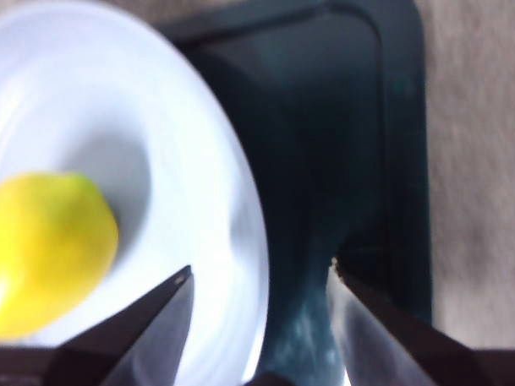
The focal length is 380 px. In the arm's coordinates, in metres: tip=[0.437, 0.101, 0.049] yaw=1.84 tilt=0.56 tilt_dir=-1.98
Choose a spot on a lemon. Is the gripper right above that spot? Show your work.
Lemon: pixel (52, 236)
Where the gripper would land: (264, 293)
Gap right in the picture ≈ -0.068 m
Gap up in the picture ≈ 0.017 m
Picture right, in the arm's axes = (cos(yaw), sin(yaw)) = (cos(1.84), sin(1.84)) = (-0.266, 0.964)
Picture up, in the arm's axes = (-sin(yaw), cos(yaw)) = (-0.964, -0.266)
Move = gap right × picture right + gap up × picture up = -0.068 × (-0.266, 0.964) + 0.017 × (-0.964, -0.266) = (0.002, -0.070) m
New position = tip + move = (0.437, 0.101) + (0.002, -0.070) = (0.439, 0.031) m
Distance to move = √(0.002² + (-0.070)²) = 0.070 m
Lined up (within 0.02 m)? 0.070 ≥ 0.02, so no
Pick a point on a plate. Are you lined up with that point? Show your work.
Plate: pixel (91, 95)
Where the gripper would land: (264, 293)
Gap right in the picture ≈ -0.085 m
Gap up in the picture ≈ 0.072 m
Picture right, in the arm's axes = (cos(yaw), sin(yaw)) = (cos(1.84), sin(1.84)) = (-0.266, 0.964)
Picture up, in the arm's axes = (-sin(yaw), cos(yaw)) = (-0.964, -0.266)
Move = gap right × picture right + gap up × picture up = -0.085 × (-0.266, 0.964) + 0.072 × (-0.964, -0.266) = (-0.047, -0.101) m
New position = tip + move = (0.437, 0.101) + (-0.047, -0.101) = (0.390, 0.000) m
Distance to move = √((-0.047)² + (-0.101)²) = 0.111 m
Lined up (within 0.02 m)? 0.111 ≥ 0.02, so no
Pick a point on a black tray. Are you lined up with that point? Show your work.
Black tray: pixel (317, 80)
Where the gripper would land: (264, 293)
Gap right in the picture ≈ 0.011 m
Gap up in the picture ≈ 0.071 m
Picture right, in the arm's axes = (cos(yaw), sin(yaw)) = (cos(1.84), sin(1.84)) = (-0.266, 0.964)
Picture up, in the arm's axes = (-sin(yaw), cos(yaw)) = (-0.964, -0.266)
Move = gap right × picture right + gap up × picture up = 0.011 × (-0.266, 0.964) + 0.071 × (-0.964, -0.266) = (-0.071, -0.008) m
New position = tip + move = (0.437, 0.101) + (-0.071, -0.008) = (0.366, 0.093) m
Distance to move = √((-0.071)² + (-0.008)²) = 0.071 m
Lined up (within 0.02 m)? 0.071 ≥ 0.02, so no
